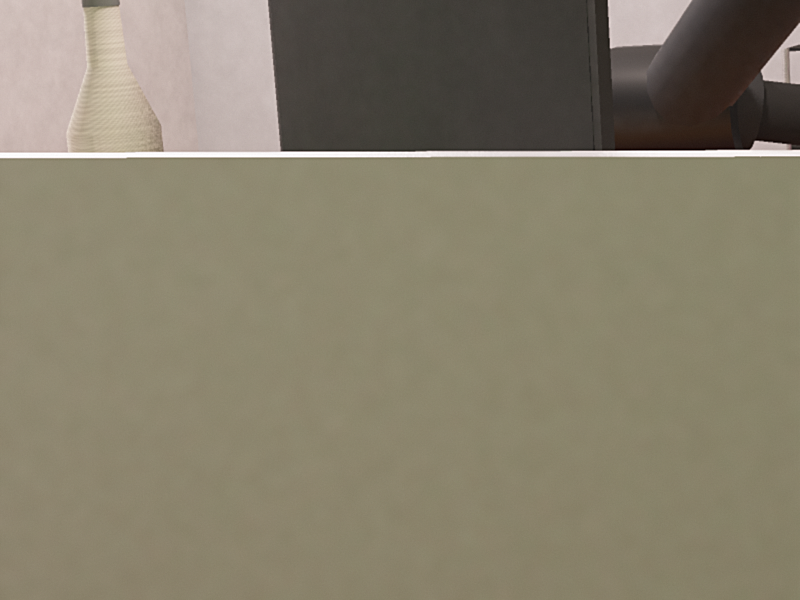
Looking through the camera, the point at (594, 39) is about 3.1 feet away.
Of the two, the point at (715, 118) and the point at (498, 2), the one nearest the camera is the point at (498, 2).
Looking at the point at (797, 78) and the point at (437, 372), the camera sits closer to the point at (437, 372).
